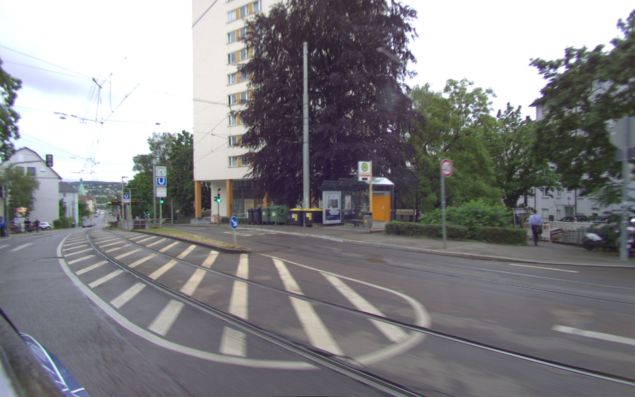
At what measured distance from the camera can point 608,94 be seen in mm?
12428

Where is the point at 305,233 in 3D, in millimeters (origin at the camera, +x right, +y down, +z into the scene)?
(-338, 1655, 15405)

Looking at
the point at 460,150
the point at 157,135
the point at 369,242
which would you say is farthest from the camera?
the point at 157,135

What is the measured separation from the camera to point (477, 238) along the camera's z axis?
12539 mm

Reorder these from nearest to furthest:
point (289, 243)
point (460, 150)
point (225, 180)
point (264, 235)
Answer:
point (289, 243) → point (264, 235) → point (460, 150) → point (225, 180)

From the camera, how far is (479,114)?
26.6m

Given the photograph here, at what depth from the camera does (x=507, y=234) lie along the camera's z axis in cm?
1369

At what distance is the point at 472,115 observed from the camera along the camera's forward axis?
28.1m

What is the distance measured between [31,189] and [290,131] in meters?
67.9

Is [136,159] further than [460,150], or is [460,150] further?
[136,159]

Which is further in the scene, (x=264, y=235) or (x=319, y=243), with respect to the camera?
(x=264, y=235)

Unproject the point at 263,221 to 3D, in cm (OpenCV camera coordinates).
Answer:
(-346, 167, 2308)

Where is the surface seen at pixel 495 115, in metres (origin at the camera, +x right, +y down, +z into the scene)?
(14.77, -6.41, 26.62)

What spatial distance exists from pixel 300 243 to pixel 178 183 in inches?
1930

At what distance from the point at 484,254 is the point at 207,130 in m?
42.6

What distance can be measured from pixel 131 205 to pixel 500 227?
41.9 meters

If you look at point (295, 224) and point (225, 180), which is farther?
point (225, 180)

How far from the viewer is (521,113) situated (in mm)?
31111

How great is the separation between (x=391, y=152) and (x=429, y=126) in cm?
448

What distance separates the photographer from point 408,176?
25.0 meters

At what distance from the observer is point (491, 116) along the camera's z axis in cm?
2537

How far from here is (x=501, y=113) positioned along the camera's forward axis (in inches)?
1237

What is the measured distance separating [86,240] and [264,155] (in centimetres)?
1493
